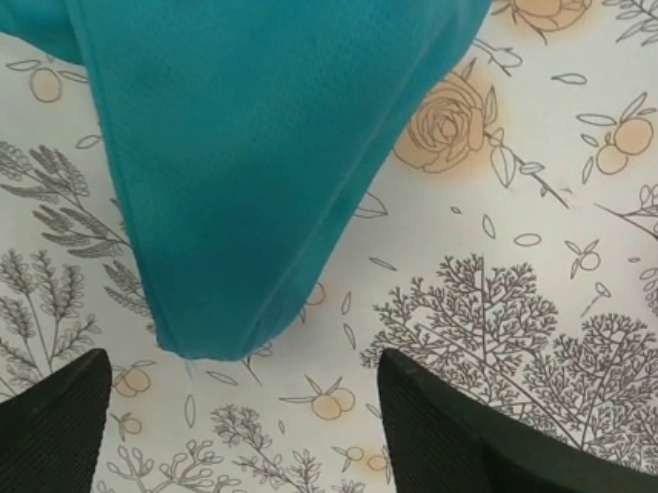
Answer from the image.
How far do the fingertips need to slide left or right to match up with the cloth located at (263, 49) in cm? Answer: The sideways correction needed to align the end effector with the cloth located at (263, 49) is 0.4 cm to the right.
